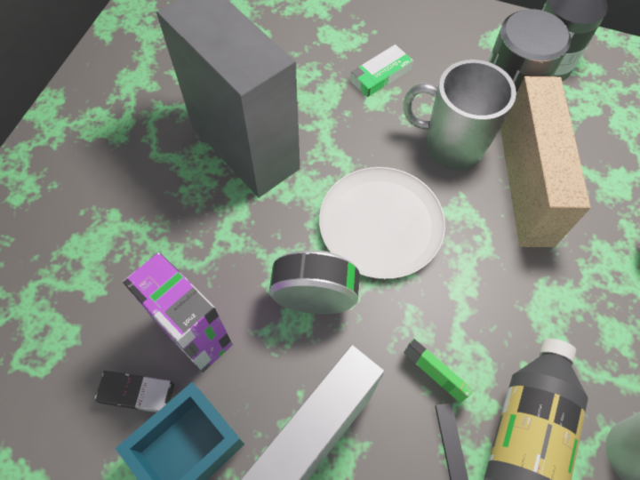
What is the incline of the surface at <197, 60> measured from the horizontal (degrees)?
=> 89
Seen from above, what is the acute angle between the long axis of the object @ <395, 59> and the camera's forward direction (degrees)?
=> 50
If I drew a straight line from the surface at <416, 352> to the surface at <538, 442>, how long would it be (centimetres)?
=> 12.5
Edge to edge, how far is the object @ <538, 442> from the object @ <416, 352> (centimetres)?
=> 2.9
